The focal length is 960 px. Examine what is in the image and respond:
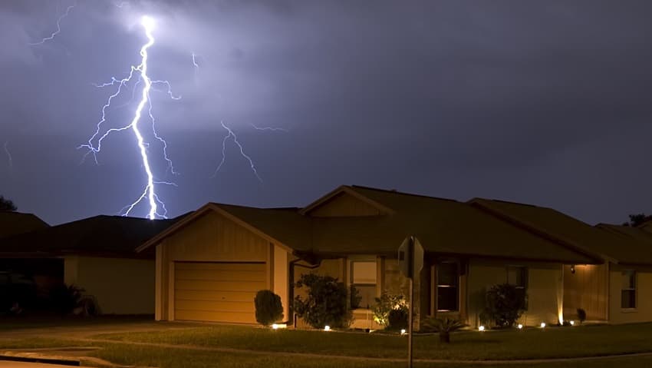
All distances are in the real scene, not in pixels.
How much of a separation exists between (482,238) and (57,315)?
642 inches

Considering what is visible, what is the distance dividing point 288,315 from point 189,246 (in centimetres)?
482

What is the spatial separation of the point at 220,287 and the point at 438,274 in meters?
7.56

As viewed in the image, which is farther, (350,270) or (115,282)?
(115,282)

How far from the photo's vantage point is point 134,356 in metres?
20.9

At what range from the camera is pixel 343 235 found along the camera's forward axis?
1260 inches

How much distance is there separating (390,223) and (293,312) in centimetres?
466

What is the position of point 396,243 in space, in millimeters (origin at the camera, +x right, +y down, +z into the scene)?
(2227, 1878, 30031)

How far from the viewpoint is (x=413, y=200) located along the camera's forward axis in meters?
36.7

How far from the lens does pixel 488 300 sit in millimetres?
32094

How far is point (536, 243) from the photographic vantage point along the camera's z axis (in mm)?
36562

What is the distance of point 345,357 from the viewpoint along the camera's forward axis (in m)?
21.4

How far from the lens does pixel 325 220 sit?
34406 mm

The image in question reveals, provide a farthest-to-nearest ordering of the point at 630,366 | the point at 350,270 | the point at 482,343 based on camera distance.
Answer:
the point at 350,270 → the point at 482,343 → the point at 630,366

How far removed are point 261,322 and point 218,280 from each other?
3142mm

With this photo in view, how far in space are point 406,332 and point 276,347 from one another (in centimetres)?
646

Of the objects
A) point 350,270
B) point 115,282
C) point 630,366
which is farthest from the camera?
point 115,282

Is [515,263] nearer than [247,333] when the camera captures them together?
No

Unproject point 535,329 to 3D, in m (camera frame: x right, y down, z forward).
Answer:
(7.14, 4.98, 32.69)

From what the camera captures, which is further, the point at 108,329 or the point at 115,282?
the point at 115,282

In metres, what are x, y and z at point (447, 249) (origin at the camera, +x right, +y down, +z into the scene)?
(3.83, 2.05, 30.11)

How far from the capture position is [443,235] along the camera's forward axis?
105ft

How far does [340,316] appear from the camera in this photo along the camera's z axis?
30094 mm
